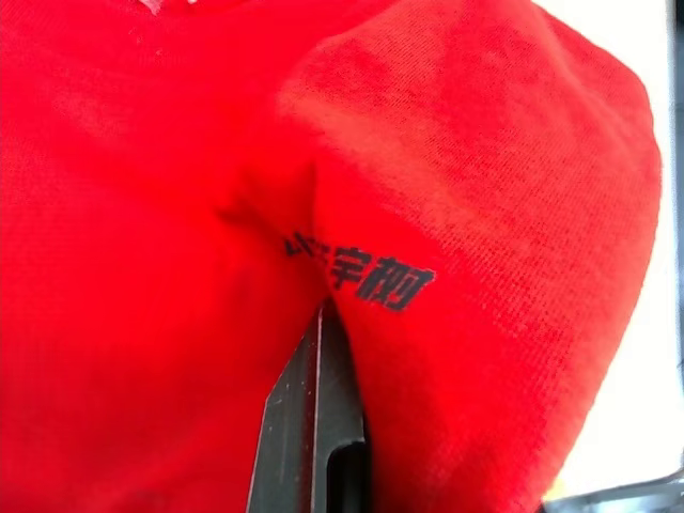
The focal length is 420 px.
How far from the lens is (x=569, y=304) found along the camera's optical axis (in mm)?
61

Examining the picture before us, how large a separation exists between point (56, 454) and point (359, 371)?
2.93 inches

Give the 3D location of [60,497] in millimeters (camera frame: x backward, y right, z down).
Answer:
(-89, -61, 53)

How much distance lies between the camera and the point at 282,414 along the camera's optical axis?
65 mm

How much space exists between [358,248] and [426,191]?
0.047ft

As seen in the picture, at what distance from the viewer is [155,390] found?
0.09 m

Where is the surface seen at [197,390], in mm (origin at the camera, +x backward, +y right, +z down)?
(-95, -33, 31)

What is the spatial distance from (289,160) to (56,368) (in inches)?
2.70

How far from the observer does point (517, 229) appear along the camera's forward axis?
0.213 ft

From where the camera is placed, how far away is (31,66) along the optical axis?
0.11 meters

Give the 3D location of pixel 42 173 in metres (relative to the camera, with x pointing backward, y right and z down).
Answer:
(-0.094, -0.068, -0.018)

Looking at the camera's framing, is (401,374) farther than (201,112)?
No

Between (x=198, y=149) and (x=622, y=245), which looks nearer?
(x=622, y=245)

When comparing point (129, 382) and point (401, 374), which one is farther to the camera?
point (129, 382)

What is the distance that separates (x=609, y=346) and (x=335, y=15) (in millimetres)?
88

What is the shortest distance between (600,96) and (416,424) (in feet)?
0.27

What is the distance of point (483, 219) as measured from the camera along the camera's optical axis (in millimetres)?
65

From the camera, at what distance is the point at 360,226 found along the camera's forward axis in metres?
0.07

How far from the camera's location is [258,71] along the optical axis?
0.10 metres

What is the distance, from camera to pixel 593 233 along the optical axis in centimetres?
6.8

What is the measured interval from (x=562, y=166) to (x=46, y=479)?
0.399 ft
